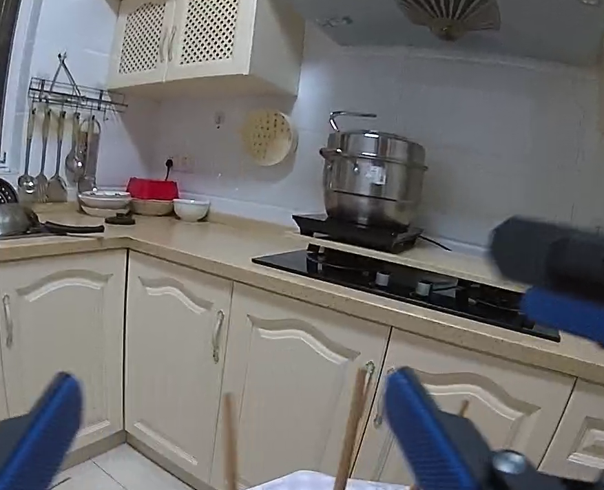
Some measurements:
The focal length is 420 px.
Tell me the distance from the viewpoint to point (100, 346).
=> Along the camera's viewing axis, point (100, 346) is 1170 mm out.
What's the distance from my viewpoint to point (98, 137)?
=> In this image, the depth of point (98, 137) is roughly 1621 mm.
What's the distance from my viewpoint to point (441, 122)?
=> The camera sees point (441, 122) at a depth of 1306 mm.
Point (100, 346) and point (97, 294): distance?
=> Point (100, 346) and point (97, 294) are 174 mm apart.
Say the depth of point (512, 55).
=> The camera sees point (512, 55) at a depth of 1159 mm.
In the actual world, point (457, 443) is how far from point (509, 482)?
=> Point (457, 443) and point (509, 482) are 16 mm apart.
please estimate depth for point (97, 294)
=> Point (97, 294) lies at roughly 1130 mm from the camera.
